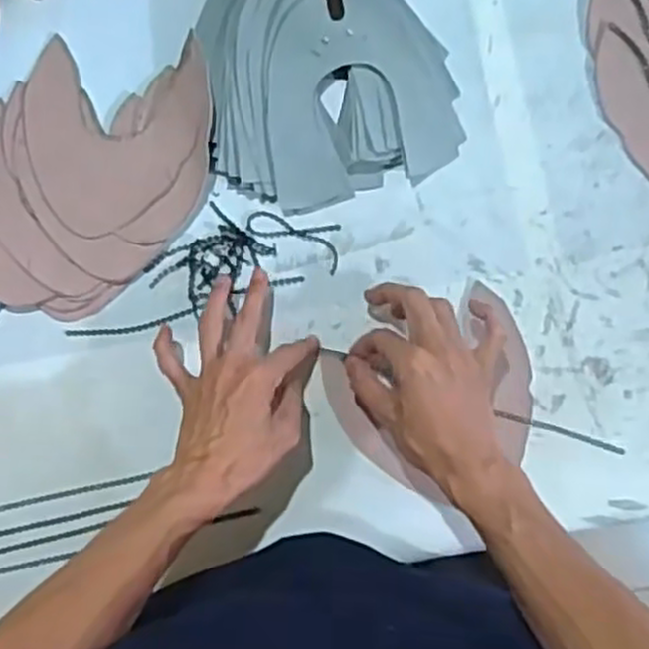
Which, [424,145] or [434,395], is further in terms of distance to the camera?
[424,145]

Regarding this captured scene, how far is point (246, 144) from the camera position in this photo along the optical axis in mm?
617

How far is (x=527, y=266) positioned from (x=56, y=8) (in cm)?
47.8

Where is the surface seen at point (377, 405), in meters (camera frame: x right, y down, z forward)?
(0.037, 0.060, 0.577)

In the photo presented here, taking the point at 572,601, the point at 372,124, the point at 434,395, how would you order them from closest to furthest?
the point at 572,601 → the point at 434,395 → the point at 372,124

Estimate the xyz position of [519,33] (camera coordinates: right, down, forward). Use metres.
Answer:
(0.166, -0.254, 0.665)

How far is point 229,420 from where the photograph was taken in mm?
531

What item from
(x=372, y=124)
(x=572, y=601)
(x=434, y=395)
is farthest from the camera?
(x=372, y=124)

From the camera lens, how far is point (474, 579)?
595mm

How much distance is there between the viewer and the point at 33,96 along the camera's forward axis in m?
0.649

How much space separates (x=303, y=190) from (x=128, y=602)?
355mm

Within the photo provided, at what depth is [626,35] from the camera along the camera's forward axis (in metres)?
0.657

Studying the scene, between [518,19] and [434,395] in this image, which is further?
[518,19]

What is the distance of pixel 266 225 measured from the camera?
0.643 metres

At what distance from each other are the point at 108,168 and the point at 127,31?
0.130 metres

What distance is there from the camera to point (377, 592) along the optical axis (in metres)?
0.478

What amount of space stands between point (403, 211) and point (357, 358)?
0.441ft

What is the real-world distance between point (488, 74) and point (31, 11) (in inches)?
16.34

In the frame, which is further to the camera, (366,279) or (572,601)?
(366,279)

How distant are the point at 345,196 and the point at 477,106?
0.138 meters

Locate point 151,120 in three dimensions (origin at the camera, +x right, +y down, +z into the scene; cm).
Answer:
(-15.3, -18.0, 64.3)

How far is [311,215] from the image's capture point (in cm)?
64.1

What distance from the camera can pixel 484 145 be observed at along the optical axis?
0.654m
